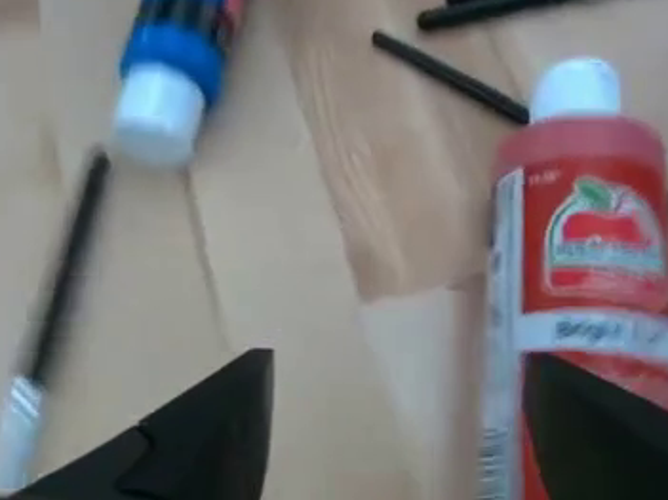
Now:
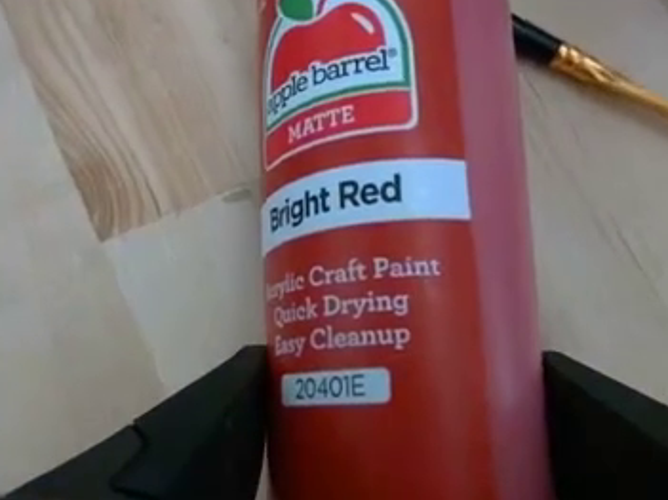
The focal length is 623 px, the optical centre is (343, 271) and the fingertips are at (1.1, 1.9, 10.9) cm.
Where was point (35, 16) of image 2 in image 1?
[334, 153]
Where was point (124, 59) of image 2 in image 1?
[390, 188]
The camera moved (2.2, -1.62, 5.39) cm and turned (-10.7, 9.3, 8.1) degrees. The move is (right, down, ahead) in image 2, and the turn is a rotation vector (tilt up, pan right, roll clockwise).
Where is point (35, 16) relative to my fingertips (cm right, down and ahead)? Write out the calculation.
Same point in image 1: (334, 153)
Lens distortion: small
With the camera's turn undone = (334, 153) rotated by (10.7, -9.3, -8.1) degrees = (202, 33)
Shift in x = 202 - 35 = 167 px
Pixels from centre = 202 - 343 = -141 px
Depth = (focal length * move right - pixels from centre * move ahead) / shift = (623 * 2.2 - (-141) * 5.39) / 167 = (1370.6 - (-759.99)) / 167 = 2130.59 / 167 = 12.8 cm
Right of the camera = (x - centre x) * depth / focal length = (35 - 343) * 12.8 / 623 = -6.3 cm
Down from the camera = (y - centre y) * depth / focal length = (16 - 271) * 12.8 / 623 = -5.2 cm
Offset = (right, down, depth) - fingertips = (-6.3, -5.2, 12.8) - (1.1, 1.9, 10.9) = (-7.4, -7.1, 1.9) cm
Between the fingers? no
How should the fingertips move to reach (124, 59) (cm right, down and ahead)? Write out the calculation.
Same point in image 1: (390, 188)
Lens distortion: small
With the camera's turn undone = (390, 188) rotated by (10.7, -9.3, -8.1) degrees = (267, 66)
Shift in x = 267 - 124 = 143 px
Pixels from centre = 267 - 343 = -76 px
Depth = (focal length * move right - pixels from centre * move ahead) / shift = (623 * 2.2 - (-76) * 5.39) / 143 = (1370.6 - (-409.64)) / 143 = 1780.24 / 143 = 12.4 cm
Right of the camera = (x - centre x) * depth / focal length = (124 - 343) * 12.4 / 623 = -4.4 cm
Down from the camera = (y - centre y) * depth / focal length = (59 - 271) * 12.4 / 623 = -4.2 cm
Offset = (right, down, depth) - fingertips = (-4.4, -4.2, 12.4) - (1.1, 1.9, 10.9) = (-5.5, -6.1, 1.5) cm
Between the fingers? no
